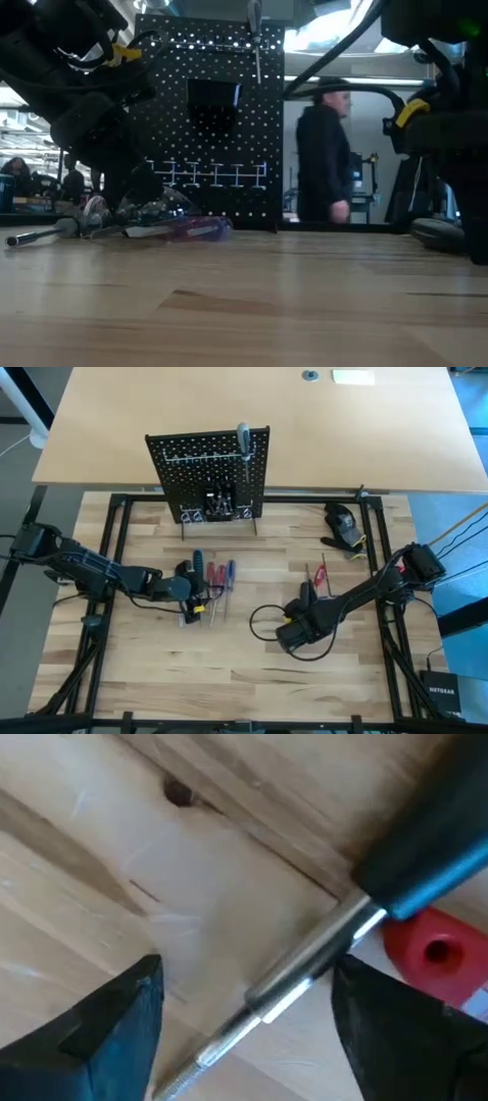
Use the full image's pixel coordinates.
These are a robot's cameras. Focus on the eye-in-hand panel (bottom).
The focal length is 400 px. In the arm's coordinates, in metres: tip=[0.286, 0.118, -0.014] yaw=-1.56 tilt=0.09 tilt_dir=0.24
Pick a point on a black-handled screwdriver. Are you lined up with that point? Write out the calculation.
Black-handled screwdriver: pixel (474, 799)
Going straight down, the gripper lands at: (251, 970)
Gap right in the picture ~ 0.046 m
Gap up in the picture ~ 0.046 m
Picture right, in the arm's axes = (cos(yaw), sin(yaw)) = (cos(-1.56), sin(-1.56)) = (0.011, -1.000)
Picture up, in the arm's axes = (-sin(yaw), cos(yaw)) = (1.000, 0.011)
Move = gap right * picture right + gap up * picture up = 0.046 * (0.011, -1.000) + 0.046 * (1.000, 0.011) = (0.047, -0.045) m
Target = tip + move = (0.286, 0.118) + (0.047, -0.045) = (0.333, 0.073) m
Length of the move = sqrt(0.047**2 + (-0.045)**2) = 0.065 m
Lined up (within 0.02 m)? 0.065 >= 0.02, so no
